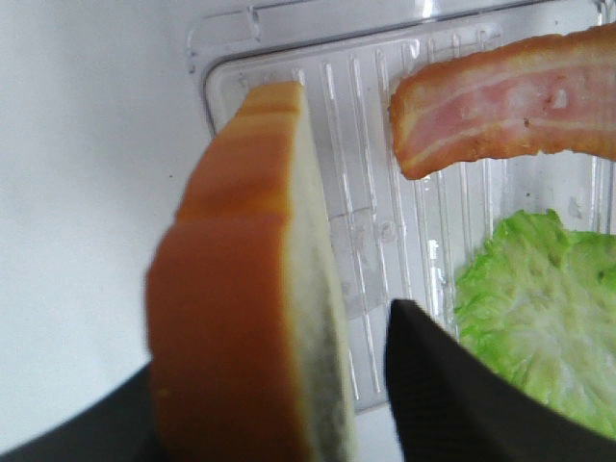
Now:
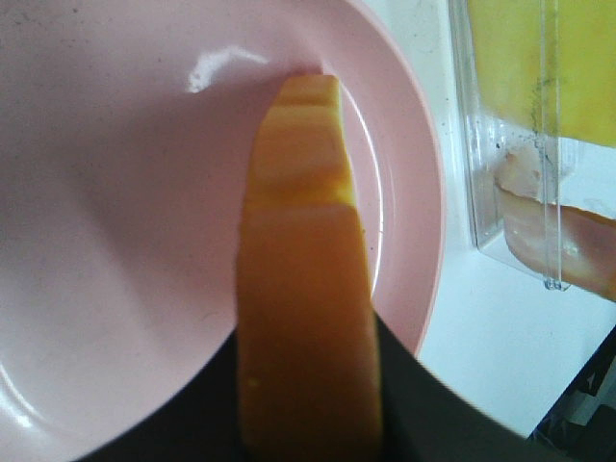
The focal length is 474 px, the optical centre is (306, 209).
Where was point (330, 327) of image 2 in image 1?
moved
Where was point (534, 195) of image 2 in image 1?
out of view
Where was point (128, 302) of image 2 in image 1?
out of view
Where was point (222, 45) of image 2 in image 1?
out of view
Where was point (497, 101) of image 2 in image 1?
out of view
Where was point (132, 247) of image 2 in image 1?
out of view
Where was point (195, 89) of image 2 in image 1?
out of view
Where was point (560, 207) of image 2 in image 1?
out of view
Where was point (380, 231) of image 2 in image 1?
out of view
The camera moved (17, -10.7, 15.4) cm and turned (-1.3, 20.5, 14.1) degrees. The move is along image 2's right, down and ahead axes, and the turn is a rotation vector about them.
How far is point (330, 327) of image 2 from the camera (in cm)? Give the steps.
Match in image 1: it moved, so can't triangulate
Depth by eye ≈ 6.4 cm
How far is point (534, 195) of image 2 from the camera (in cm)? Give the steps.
Match in image 1: out of view, so can't triangulate
Depth by eye ≈ 23.1 cm
